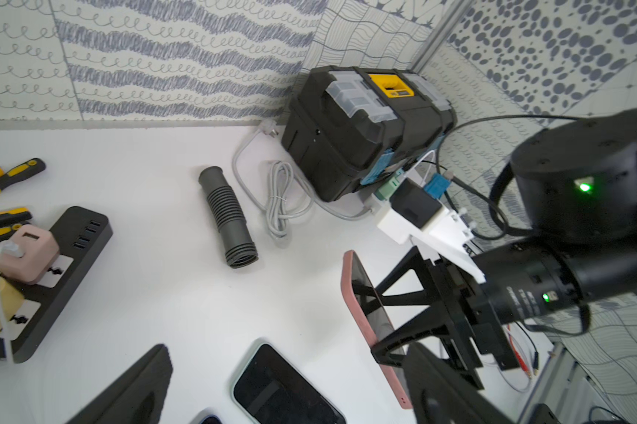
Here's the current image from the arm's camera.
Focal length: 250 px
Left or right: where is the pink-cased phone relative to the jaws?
right

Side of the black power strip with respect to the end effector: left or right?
left

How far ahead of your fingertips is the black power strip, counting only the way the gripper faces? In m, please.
0.202

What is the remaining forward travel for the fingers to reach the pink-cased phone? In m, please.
0.115

